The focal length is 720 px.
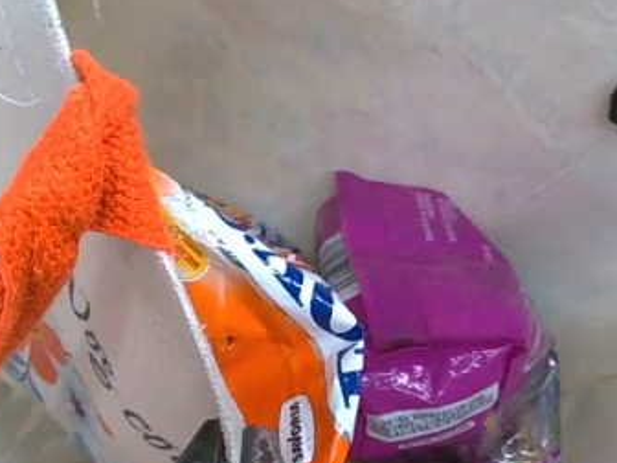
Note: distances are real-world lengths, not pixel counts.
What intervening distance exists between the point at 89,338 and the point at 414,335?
130 mm

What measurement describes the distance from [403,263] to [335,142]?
0.266ft

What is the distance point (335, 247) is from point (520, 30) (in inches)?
4.25

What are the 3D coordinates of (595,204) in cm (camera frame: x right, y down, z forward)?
(11.6, -1.0, 29.7)

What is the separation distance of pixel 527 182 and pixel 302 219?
112 mm

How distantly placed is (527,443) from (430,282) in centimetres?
7.3

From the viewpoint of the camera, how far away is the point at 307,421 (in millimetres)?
174

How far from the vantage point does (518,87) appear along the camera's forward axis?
11.49 inches

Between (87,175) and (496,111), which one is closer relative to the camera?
(87,175)

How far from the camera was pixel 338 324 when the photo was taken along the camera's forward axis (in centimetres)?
18.4

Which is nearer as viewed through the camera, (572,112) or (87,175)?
(87,175)

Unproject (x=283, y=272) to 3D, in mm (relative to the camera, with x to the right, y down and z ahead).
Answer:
(-6, 11, 183)

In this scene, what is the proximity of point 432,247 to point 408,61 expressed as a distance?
7.7 cm

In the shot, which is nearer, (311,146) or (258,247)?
(258,247)

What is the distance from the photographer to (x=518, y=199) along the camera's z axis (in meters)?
0.315

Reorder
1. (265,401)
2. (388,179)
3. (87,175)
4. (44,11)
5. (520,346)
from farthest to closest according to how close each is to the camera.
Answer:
(388,179) → (520,346) → (265,401) → (44,11) → (87,175)

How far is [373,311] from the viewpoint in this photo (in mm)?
263

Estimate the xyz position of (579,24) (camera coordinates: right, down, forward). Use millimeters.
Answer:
(97, -73, 270)

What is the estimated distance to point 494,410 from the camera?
10.32 inches

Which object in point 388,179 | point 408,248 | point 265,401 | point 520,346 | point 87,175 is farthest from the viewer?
point 388,179

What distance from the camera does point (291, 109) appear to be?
0.342 m

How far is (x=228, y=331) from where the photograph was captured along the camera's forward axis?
0.583 feet

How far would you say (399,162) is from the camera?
0.333 m
